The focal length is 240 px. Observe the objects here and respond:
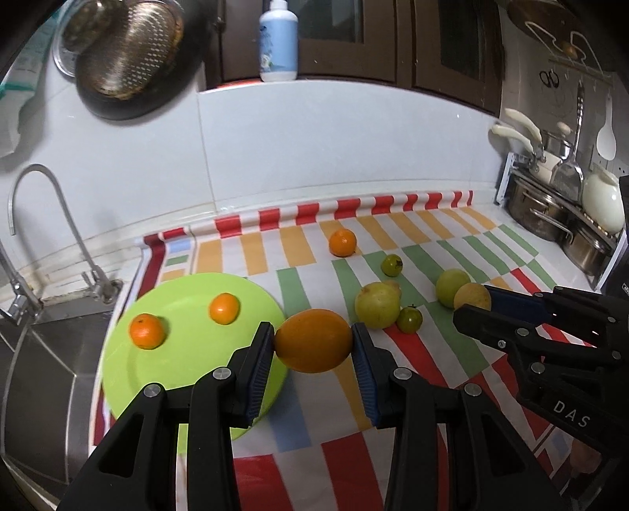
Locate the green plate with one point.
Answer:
[188,353]

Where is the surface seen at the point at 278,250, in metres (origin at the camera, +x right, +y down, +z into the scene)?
(-0.051, -0.026, 0.363)

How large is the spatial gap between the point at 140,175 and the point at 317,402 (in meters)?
0.402

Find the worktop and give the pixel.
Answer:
[519,232]

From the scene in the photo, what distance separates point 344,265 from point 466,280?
166 mm

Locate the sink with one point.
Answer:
[47, 373]

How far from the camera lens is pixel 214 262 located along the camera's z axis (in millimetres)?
343

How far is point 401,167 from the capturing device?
0.425 metres

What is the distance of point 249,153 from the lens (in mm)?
339

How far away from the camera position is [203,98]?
0.262 metres

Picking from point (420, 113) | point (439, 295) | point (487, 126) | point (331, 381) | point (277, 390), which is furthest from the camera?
point (487, 126)

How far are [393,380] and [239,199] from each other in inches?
14.80

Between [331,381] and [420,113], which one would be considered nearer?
[331,381]

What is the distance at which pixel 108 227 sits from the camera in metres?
0.324

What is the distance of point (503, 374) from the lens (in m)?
0.184

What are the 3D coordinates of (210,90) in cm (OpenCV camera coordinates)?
(-14.7, -25.6, 25.8)

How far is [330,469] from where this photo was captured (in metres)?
0.140

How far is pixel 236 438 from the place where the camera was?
0.148m

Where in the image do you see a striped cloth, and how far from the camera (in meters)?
(337, 463), 0.144 meters

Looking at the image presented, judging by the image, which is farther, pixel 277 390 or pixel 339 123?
pixel 339 123

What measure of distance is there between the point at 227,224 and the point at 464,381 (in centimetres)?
39.2
